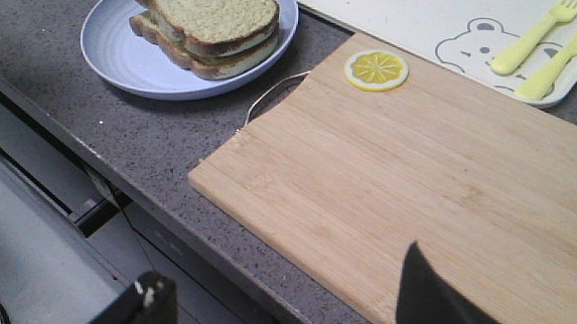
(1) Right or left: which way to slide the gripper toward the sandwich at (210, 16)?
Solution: Hmm, left.
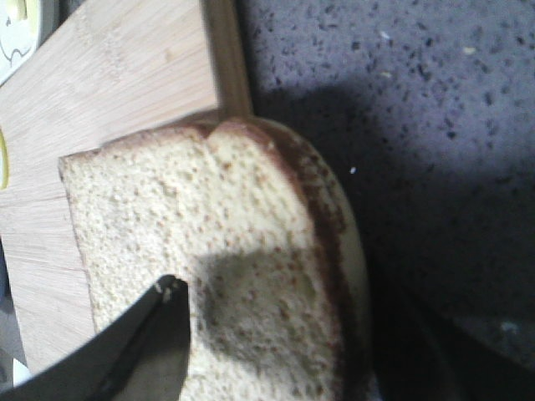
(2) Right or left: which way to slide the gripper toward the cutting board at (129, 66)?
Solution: Hmm, left.
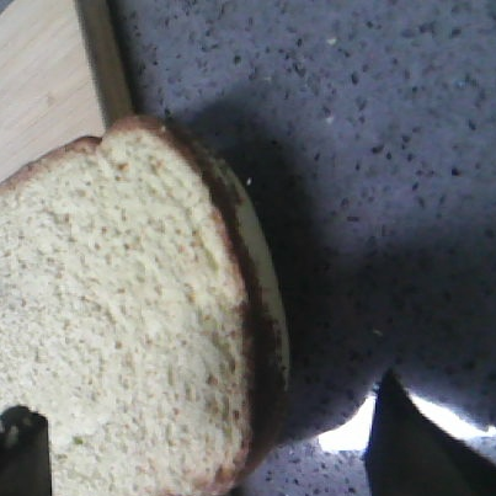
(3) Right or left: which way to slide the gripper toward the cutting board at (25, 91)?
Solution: Hmm, left.
